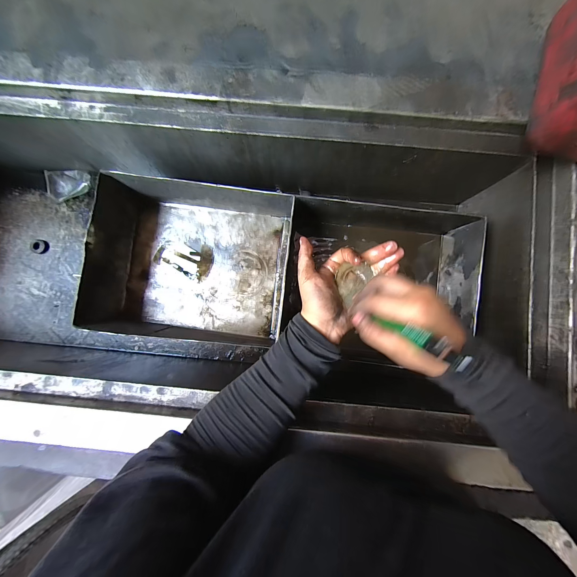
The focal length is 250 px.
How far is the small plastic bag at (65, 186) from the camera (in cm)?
52.6
